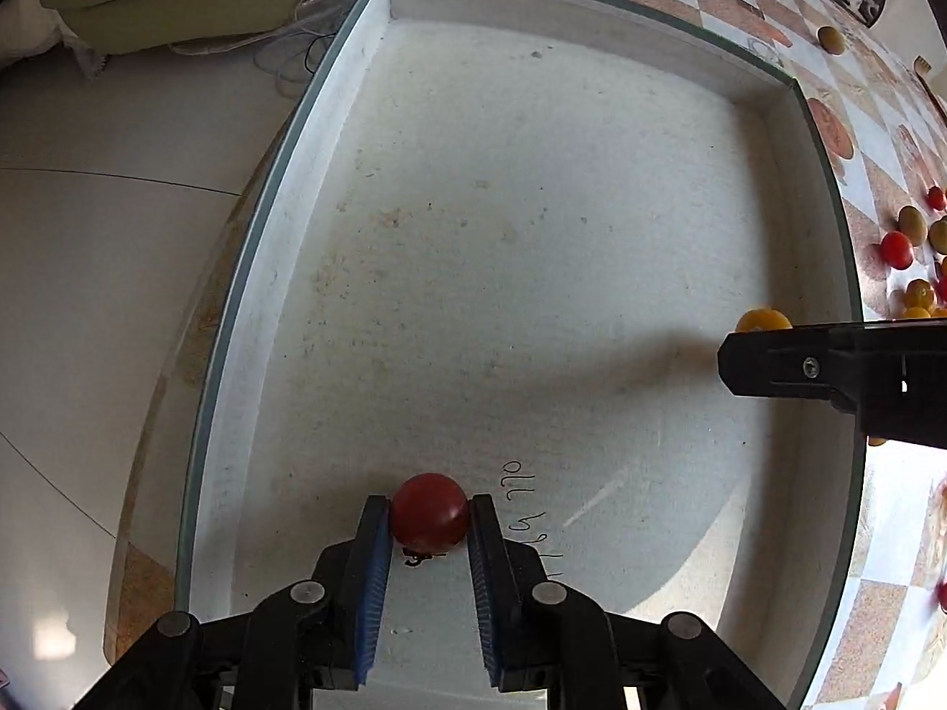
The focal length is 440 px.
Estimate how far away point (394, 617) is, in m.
0.13
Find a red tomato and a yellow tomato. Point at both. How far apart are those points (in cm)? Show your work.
Red tomato: pixel (430, 512), depth ≈ 10.9 cm
Yellow tomato: pixel (762, 319), depth ≈ 11.1 cm
Difference in the image plane ≈ 11.8 cm
Depth difference = 11.1 − 10.9 = 0.2 cm
Straight-line distance = √(difference in the image plane² + depth difference²) = √(11.8² + 0.2²) = 11.8 cm
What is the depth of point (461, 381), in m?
0.13
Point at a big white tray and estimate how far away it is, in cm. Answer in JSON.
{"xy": [534, 249], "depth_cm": 13.9}
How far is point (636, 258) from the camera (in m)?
0.14
